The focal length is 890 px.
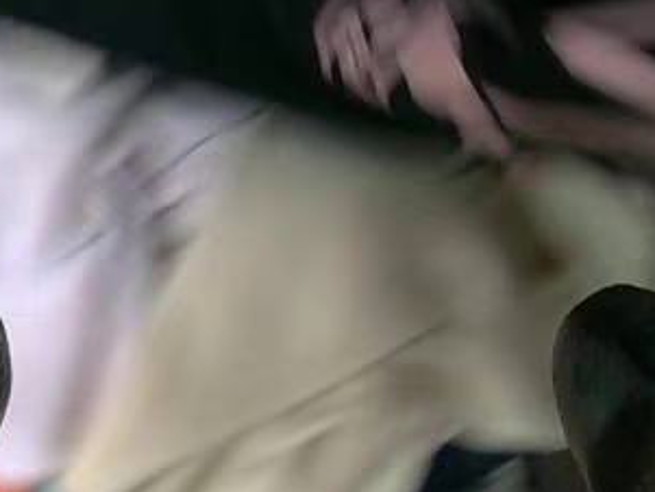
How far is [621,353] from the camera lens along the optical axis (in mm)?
90

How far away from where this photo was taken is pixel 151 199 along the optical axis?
245mm

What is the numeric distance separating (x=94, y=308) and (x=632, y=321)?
17.8 cm

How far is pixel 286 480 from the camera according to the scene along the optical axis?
22.7 centimetres

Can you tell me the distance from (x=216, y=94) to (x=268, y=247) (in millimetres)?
47

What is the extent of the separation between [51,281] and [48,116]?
0.047 metres

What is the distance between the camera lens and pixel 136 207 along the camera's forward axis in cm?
24.6

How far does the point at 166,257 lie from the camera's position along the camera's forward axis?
243 millimetres

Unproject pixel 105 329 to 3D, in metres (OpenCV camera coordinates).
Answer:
(-0.063, 0.024, 0.242)

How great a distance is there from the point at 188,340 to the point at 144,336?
0.45 inches

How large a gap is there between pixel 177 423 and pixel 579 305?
0.466ft

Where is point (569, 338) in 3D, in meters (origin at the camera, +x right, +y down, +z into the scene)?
(0.027, 0.011, 0.104)

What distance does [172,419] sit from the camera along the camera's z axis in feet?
0.728

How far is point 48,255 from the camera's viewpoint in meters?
0.243

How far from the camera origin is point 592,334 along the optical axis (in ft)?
0.320

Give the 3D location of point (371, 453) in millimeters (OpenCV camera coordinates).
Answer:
(11, 55, 229)

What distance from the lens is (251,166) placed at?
0.240m
